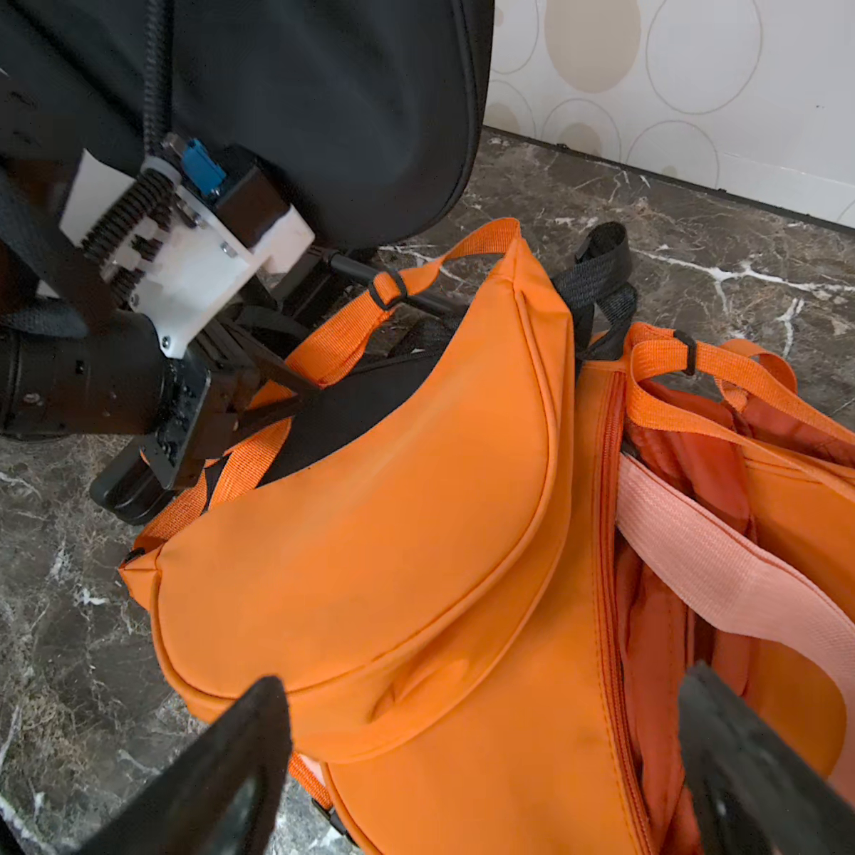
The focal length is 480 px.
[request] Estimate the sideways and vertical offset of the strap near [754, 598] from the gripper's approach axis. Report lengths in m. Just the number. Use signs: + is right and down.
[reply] 0.118, 0.070
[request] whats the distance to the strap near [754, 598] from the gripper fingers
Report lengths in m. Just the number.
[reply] 0.167
